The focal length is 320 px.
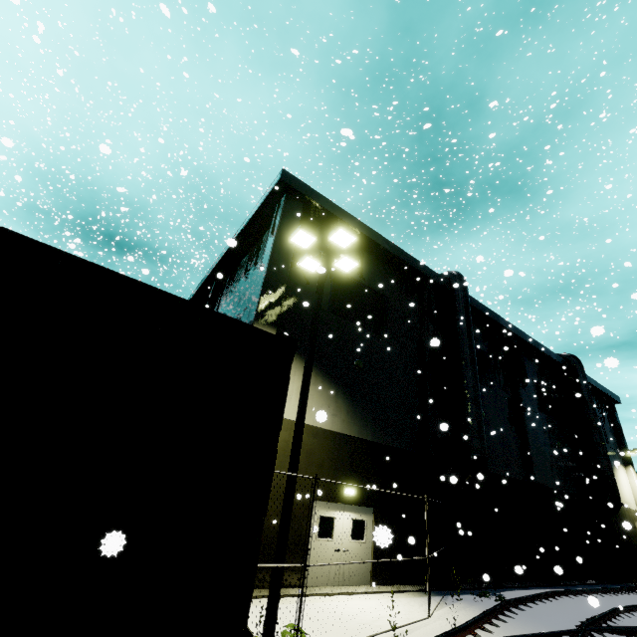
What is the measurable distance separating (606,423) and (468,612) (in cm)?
3324

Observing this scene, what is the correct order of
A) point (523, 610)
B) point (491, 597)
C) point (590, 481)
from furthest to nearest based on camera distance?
point (590, 481) > point (491, 597) > point (523, 610)

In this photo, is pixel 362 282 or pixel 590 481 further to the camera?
pixel 590 481

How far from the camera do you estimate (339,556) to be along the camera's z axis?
37.5 ft

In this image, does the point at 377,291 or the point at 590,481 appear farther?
the point at 590,481

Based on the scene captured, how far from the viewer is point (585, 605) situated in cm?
1297

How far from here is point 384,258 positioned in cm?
1834

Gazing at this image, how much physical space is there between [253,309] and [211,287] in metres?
11.3

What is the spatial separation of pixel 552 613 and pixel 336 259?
14.1 metres

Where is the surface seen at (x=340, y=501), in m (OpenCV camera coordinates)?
(0.85, 6.93, 12.08)

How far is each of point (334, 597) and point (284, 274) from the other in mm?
11401

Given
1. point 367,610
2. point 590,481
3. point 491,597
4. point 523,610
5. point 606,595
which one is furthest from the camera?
point 590,481

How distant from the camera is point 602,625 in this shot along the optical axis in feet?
33.6

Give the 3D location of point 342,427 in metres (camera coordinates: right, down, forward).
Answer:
(1.01, 4.53, 13.23)

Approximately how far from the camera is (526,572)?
17031 millimetres

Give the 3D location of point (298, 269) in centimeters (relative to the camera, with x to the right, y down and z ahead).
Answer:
(-94, -227, 1467)

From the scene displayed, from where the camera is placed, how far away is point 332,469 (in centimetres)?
1232

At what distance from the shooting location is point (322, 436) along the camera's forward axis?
41.2 ft

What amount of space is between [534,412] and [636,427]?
23.7 ft

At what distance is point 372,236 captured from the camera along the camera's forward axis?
17.2m

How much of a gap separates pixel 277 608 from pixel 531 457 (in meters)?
20.5

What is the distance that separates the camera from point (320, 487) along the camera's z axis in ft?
38.7

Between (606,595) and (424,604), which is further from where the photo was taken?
(606,595)
